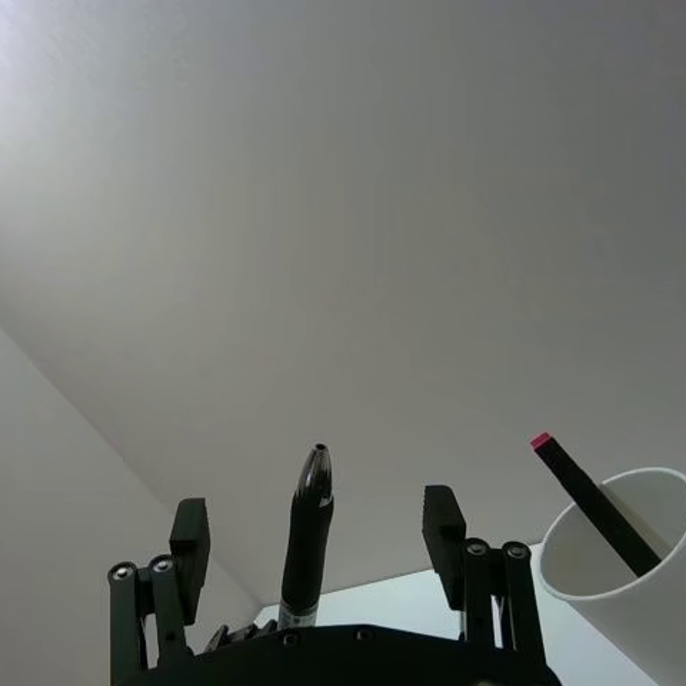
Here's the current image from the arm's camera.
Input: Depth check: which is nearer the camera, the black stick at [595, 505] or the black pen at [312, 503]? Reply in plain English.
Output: Going with the black pen.
